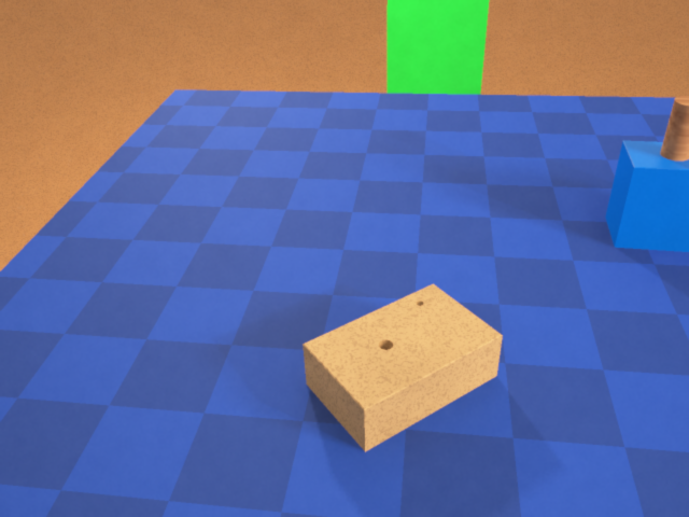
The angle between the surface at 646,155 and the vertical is 90°.
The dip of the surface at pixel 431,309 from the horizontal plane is 0°.
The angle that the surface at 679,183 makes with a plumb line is 0°.
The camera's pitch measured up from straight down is 55°.
